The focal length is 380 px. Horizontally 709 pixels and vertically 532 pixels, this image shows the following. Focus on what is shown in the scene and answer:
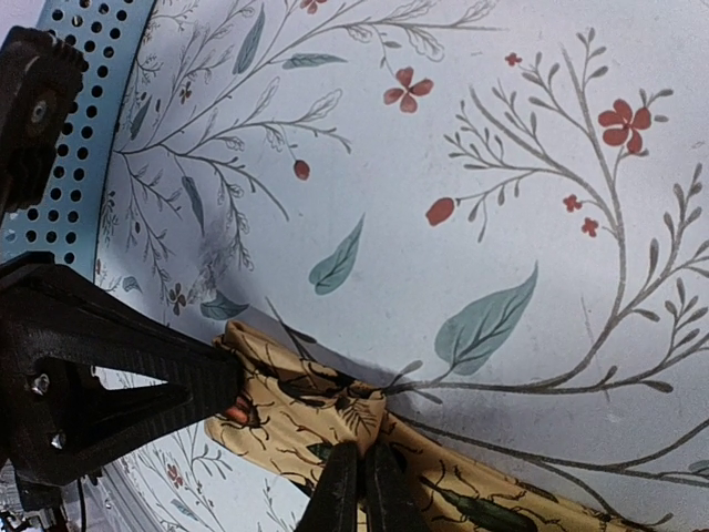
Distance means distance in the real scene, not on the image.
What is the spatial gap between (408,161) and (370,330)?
0.047m

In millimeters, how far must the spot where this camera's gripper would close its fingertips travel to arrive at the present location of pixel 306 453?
18

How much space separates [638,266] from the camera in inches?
2.56

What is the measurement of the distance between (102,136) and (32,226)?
8.0cm

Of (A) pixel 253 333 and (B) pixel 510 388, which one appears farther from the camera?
(A) pixel 253 333

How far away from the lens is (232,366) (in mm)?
112

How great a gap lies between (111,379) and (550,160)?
0.282 meters

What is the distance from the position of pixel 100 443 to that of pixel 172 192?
0.118 meters

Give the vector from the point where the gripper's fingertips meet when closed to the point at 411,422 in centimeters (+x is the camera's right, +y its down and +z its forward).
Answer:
(1.3, -1.0, 0.1)

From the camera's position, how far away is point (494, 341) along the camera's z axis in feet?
0.273

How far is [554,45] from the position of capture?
74mm

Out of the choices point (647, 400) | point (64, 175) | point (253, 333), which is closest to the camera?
point (647, 400)

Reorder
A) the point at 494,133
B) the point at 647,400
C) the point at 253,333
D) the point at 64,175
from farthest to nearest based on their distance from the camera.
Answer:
the point at 64,175 → the point at 253,333 → the point at 494,133 → the point at 647,400

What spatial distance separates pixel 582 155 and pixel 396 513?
0.084 meters

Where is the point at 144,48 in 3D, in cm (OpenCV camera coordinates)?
(-15.2, -15.4, 21.1)

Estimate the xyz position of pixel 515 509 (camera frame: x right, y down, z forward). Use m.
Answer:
(0.038, 0.059, 0.072)

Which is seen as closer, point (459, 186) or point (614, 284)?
point (614, 284)

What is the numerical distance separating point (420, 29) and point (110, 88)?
230mm

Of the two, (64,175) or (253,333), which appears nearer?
(253,333)

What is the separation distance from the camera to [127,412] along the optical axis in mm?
106

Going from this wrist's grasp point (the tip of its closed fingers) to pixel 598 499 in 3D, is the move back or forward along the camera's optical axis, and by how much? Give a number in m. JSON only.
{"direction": "back", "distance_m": 0.028}

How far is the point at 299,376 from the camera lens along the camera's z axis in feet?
0.346

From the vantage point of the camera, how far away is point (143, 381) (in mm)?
188

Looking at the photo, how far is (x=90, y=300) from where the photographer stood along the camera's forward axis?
0.330 ft

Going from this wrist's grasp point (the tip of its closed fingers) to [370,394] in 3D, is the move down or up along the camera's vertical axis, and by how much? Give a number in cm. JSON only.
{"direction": "up", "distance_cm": 1.8}

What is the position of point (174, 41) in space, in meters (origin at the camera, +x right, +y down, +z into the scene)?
(-0.109, -0.133, 0.182)

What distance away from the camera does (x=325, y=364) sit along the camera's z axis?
0.111 meters
